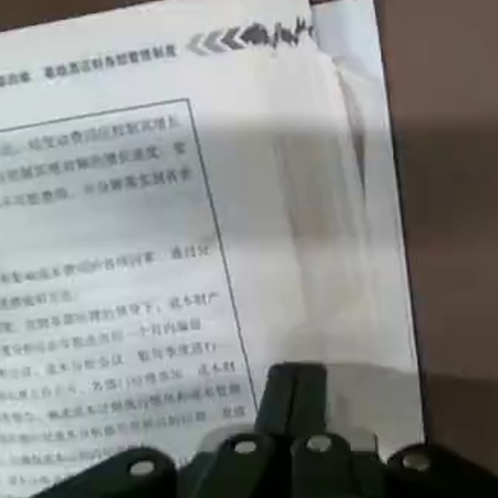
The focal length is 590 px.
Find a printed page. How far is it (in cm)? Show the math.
Pixel: (91, 184)
Opposite edges: (86, 19), (179, 455)
Apparent span = sqrt((179 - 86)^2 + (455 - 19)^2) = 446 px
Physical span ≈ 11.8 cm
Depth = focal length * physical span / apparent span = 590 * 11.8 / 446 = 15.6 cm
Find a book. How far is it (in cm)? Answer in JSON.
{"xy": [122, 210], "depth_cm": 15.2}
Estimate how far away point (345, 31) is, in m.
0.14
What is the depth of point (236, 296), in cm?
15.1
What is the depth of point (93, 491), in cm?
9.6
